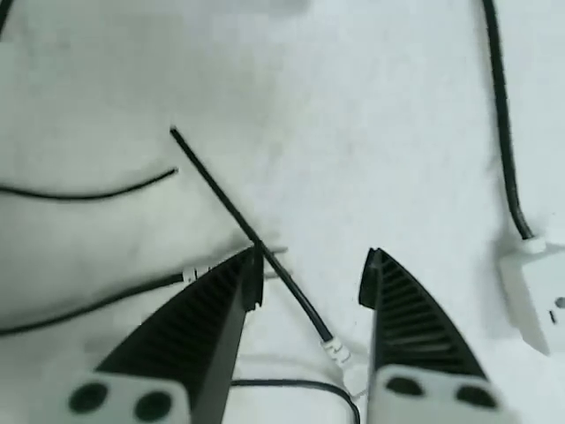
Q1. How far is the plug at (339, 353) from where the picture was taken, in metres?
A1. 0.203 metres

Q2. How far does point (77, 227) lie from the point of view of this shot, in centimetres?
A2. 18.9 centimetres

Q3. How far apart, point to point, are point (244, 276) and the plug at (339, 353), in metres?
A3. 0.105 metres

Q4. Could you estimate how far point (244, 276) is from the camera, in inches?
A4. 4.8 inches

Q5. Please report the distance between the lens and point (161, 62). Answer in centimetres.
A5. 18.0 centimetres

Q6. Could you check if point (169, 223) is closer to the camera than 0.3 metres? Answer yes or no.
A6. yes

